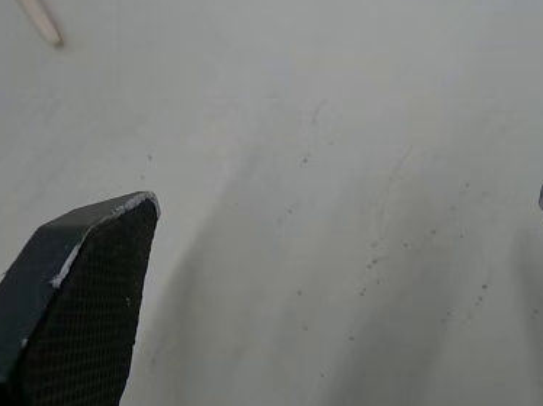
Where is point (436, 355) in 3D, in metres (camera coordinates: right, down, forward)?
(0.035, 0.033, 0.122)

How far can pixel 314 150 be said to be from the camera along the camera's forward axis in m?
0.14

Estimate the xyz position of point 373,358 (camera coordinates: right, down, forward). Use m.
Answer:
(0.022, 0.033, 0.123)

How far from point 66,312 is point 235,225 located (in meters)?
0.07

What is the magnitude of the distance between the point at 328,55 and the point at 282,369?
8.4cm

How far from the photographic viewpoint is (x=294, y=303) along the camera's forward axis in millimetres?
130

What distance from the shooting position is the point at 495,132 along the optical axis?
0.472 ft

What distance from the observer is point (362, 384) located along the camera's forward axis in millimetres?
121

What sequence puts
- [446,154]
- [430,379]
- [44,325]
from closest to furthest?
[44,325], [430,379], [446,154]

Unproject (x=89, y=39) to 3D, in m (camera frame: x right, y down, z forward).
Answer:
(-0.051, -0.046, 0.159)

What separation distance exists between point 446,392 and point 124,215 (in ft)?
0.25

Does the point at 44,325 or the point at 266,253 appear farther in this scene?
the point at 266,253

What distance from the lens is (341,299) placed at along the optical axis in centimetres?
12.9

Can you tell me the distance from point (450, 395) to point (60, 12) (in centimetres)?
14.5

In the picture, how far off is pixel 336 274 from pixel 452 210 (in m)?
0.03

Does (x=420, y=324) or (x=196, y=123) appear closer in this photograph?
(x=420, y=324)

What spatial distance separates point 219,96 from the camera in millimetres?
152

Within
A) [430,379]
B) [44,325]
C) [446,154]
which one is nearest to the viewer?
[44,325]

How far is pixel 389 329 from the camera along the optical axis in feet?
0.41

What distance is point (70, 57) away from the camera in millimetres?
157

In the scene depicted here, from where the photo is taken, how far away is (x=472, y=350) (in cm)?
12.1

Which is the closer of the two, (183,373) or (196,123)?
(183,373)
